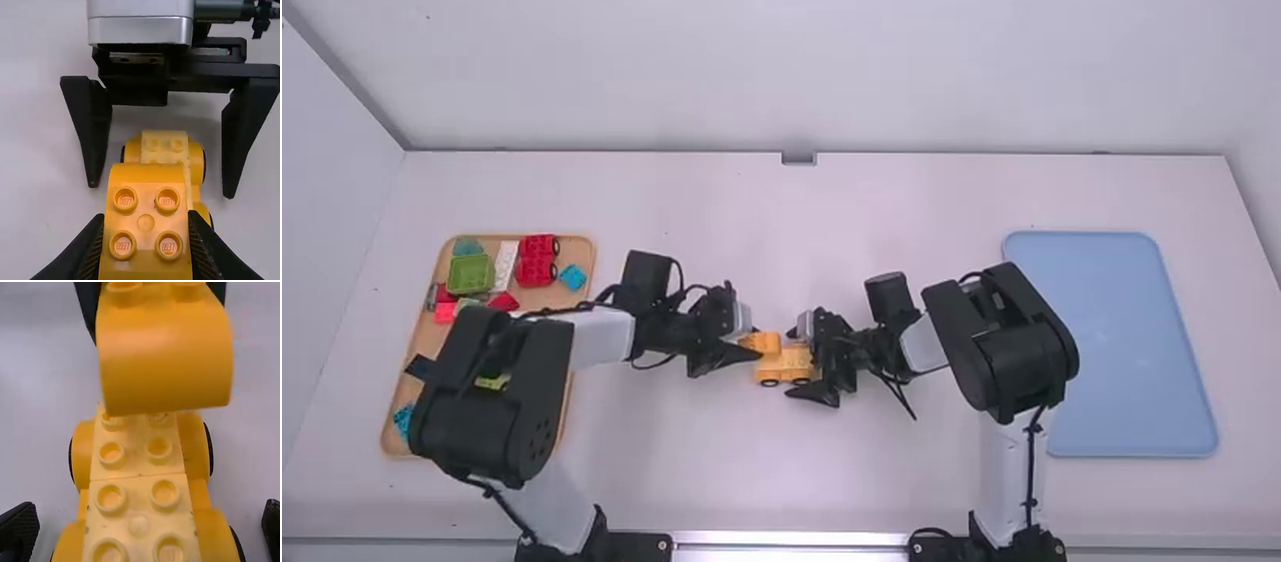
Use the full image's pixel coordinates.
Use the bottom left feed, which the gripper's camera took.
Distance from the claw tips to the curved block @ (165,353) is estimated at 67 mm.
